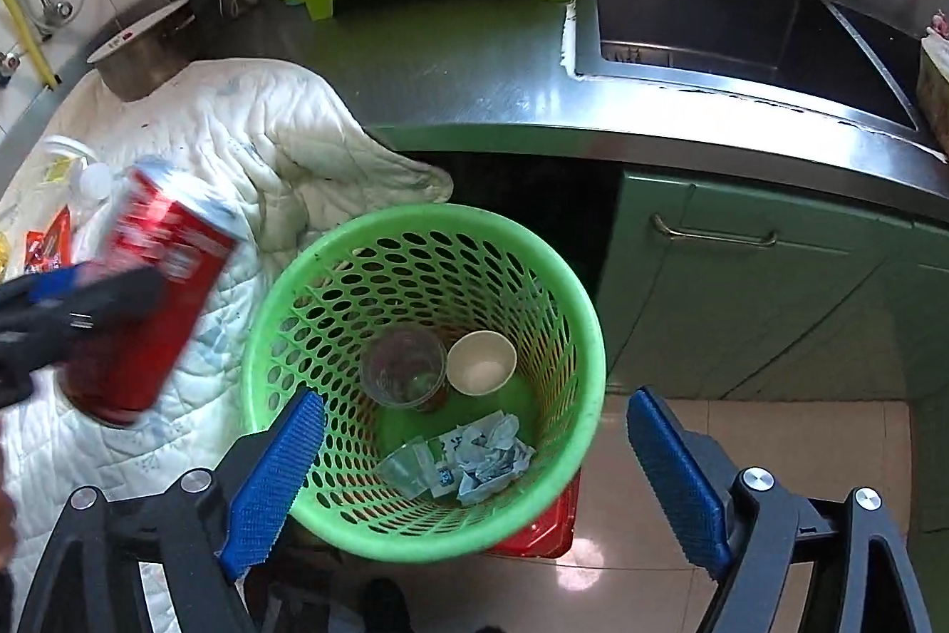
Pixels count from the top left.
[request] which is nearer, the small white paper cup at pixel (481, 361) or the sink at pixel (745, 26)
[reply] the small white paper cup
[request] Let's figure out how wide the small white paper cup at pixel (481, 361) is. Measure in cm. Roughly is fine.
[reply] about 7 cm
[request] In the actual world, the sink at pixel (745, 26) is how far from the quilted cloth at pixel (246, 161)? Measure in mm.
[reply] about 772 mm
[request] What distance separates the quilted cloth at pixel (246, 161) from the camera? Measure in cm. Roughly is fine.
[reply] about 34 cm
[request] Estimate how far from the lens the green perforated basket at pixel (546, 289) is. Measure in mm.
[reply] about 329 mm
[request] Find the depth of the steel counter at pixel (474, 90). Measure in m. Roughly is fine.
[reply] about 0.34 m
